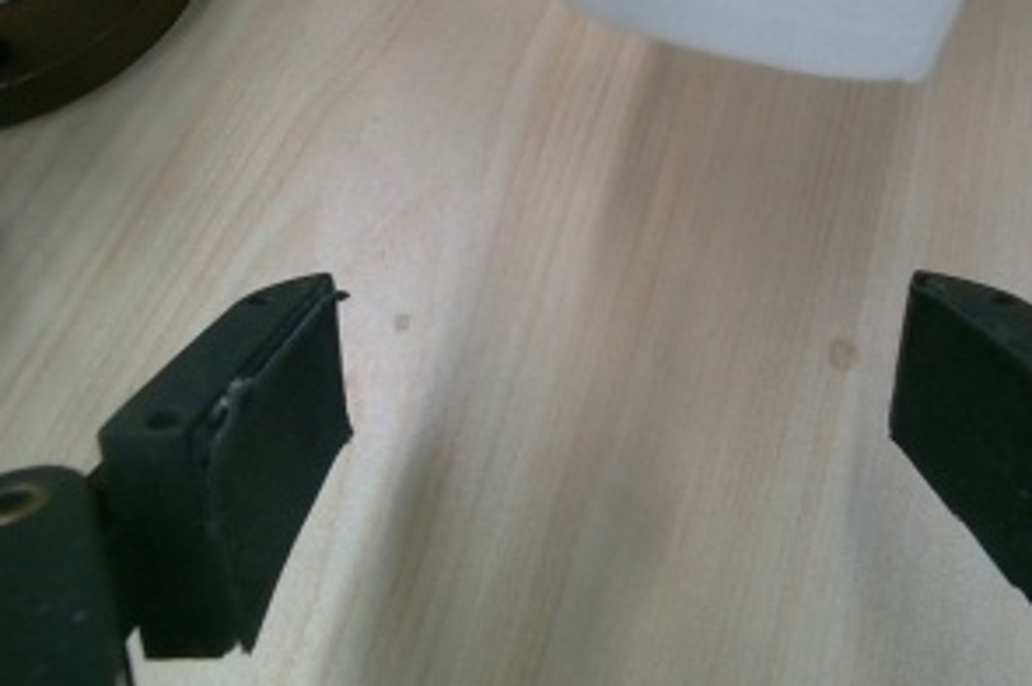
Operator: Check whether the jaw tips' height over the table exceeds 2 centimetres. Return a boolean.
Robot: True
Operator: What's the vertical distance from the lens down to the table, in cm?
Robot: 13.7 centimetres
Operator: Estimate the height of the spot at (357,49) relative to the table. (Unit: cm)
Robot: 0.0 centimetres
